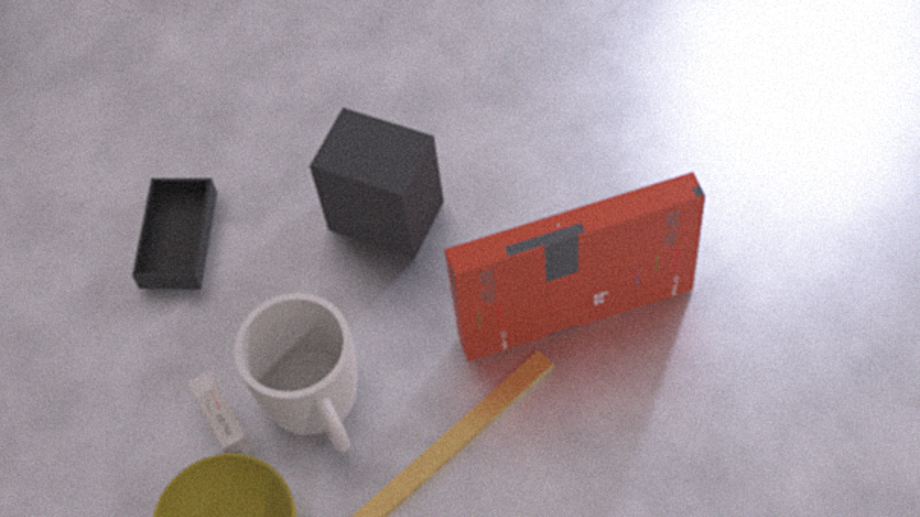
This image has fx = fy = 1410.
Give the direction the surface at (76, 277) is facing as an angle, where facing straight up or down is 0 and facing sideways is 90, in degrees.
0
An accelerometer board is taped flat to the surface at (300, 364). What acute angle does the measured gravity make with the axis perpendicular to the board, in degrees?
1
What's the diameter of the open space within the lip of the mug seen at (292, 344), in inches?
3
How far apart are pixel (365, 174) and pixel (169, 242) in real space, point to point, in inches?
8
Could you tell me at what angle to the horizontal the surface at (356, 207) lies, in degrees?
90
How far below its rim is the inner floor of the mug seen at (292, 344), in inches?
3
